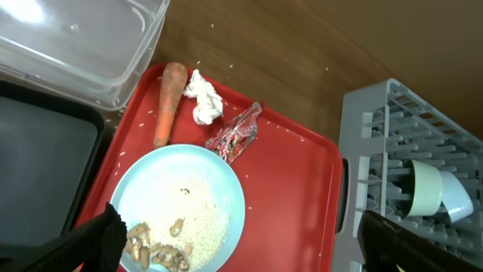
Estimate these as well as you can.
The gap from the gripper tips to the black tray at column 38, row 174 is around 300 mm.
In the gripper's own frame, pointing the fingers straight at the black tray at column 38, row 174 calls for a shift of 236 mm to the left and 90 mm down.
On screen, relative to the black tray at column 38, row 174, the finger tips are lower.
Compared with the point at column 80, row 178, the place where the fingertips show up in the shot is lower.
